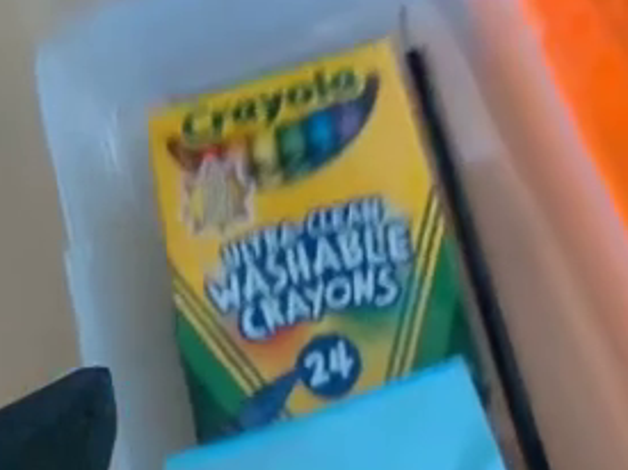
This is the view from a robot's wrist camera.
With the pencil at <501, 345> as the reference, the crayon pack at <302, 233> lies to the left in the picture.
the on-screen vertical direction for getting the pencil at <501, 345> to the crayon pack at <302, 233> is up
